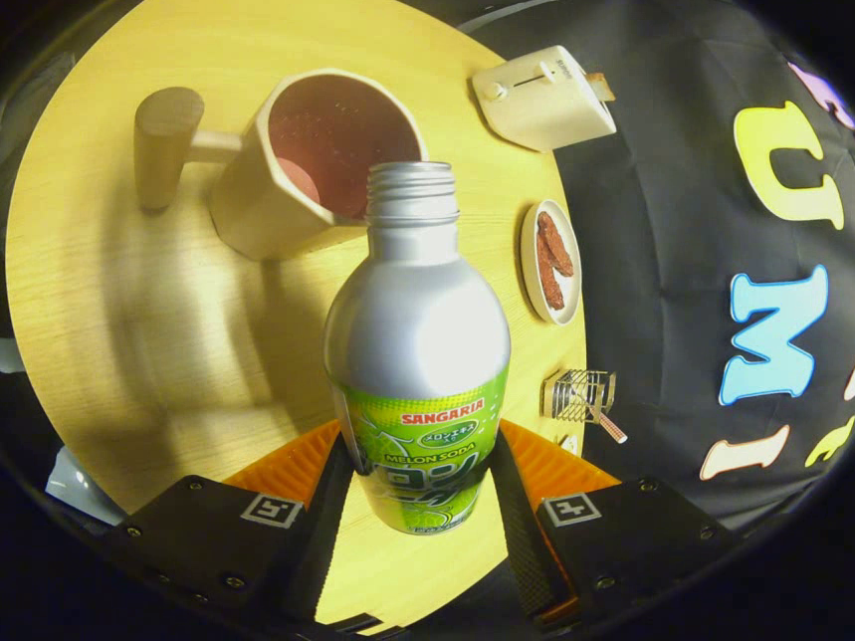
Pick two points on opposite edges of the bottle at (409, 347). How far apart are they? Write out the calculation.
Physical span ≈ 5.6 cm
Endpoints: (324, 347), (510, 347)
Apparent span = 510 - 324 = 186 px
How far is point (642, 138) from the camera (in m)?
0.518
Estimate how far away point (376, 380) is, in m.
0.085
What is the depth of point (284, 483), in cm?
8.3
